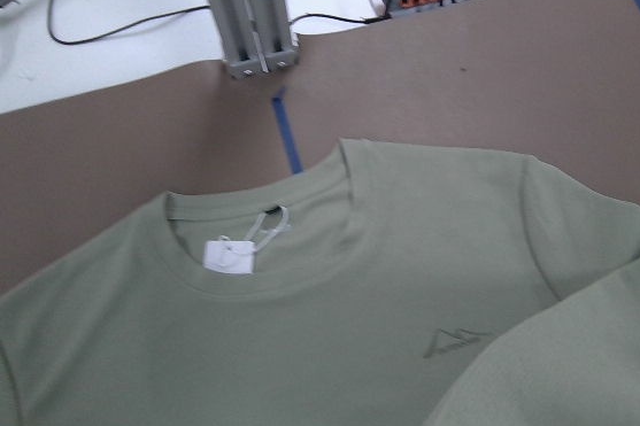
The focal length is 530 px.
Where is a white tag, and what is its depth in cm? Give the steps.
Location: (225, 256)
Endpoints: (203, 257), (253, 257)
Span in pixels = 253 − 203 = 50 px
Actual span ≈ 4.1 cm
Depth = focal length × actual span / span in pixels = 530 × 4.1 / 50 = 43.5 cm
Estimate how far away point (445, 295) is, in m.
0.440
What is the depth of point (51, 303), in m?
0.428
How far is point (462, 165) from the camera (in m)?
0.486
